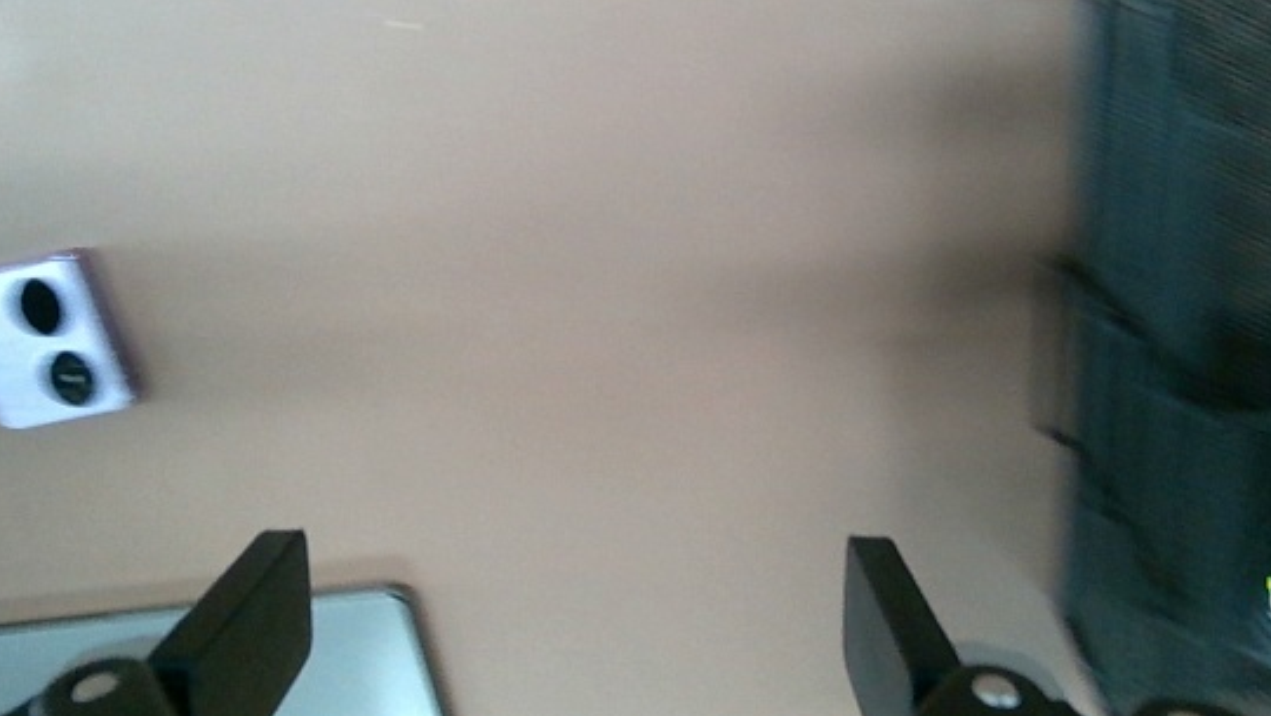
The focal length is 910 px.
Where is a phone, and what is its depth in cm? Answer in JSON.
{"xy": [34, 337], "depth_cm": 46.8}
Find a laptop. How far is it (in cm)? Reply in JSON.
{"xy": [366, 695], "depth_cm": 51.5}
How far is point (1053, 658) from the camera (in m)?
0.478
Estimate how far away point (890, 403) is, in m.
0.446
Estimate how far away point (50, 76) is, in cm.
43.9
